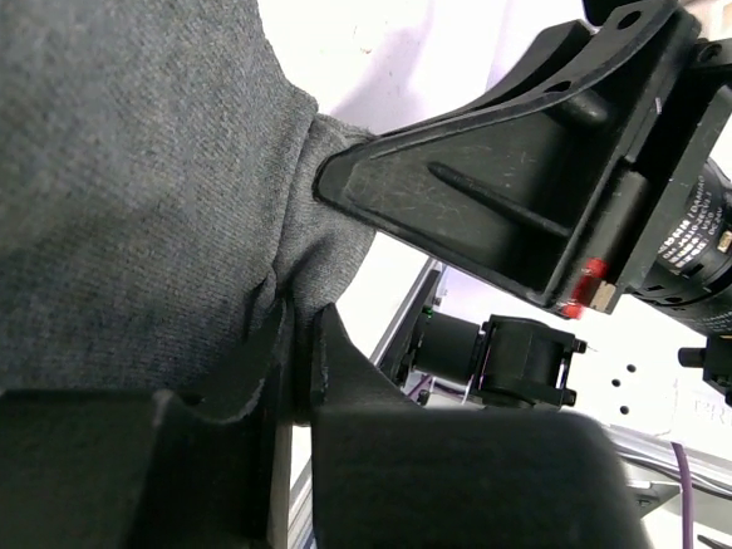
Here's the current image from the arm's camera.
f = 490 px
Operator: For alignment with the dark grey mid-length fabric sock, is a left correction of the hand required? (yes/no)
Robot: Yes.
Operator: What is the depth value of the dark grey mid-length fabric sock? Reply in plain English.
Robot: 8.4 centimetres.
